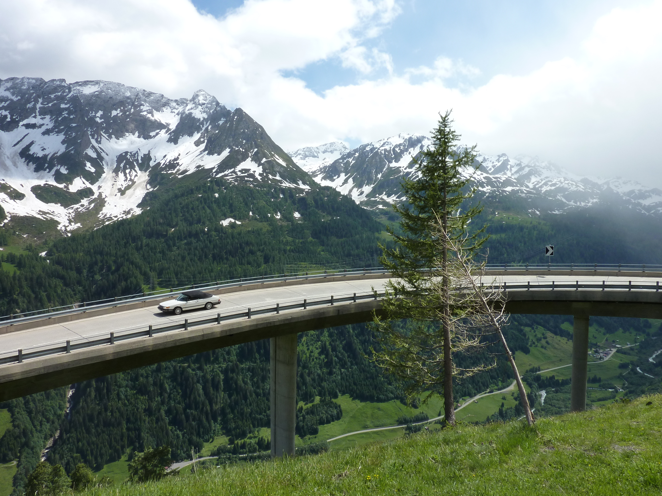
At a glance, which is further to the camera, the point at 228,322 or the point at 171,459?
the point at 171,459

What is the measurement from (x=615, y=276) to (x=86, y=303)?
52.7m

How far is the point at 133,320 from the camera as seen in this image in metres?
25.2

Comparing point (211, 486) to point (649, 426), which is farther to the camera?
point (649, 426)

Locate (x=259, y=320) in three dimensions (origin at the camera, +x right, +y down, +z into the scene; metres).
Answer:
(-4.67, 4.74, 24.00)

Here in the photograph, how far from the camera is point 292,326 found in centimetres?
2631

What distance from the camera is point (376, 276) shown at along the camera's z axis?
41.4 m

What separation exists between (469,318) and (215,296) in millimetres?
20280

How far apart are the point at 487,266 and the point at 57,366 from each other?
105 ft

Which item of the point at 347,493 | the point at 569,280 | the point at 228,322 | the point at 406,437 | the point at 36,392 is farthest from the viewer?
the point at 569,280

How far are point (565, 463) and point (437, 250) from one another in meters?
13.0

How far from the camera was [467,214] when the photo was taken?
20.4 metres

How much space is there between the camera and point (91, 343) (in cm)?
1864

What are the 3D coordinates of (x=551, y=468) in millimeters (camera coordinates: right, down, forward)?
(5221, 5221, 8695)

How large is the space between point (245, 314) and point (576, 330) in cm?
2741

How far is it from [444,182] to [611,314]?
21582 millimetres

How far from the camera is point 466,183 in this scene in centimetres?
2038

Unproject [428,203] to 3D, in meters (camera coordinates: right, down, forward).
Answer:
(5.64, -2.58, 21.14)

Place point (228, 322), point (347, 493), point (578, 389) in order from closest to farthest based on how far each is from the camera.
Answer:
point (347, 493) → point (228, 322) → point (578, 389)

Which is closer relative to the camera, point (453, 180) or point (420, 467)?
point (420, 467)

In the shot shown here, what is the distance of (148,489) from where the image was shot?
8516 mm

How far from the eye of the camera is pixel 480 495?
25.2ft

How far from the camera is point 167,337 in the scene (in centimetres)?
2097
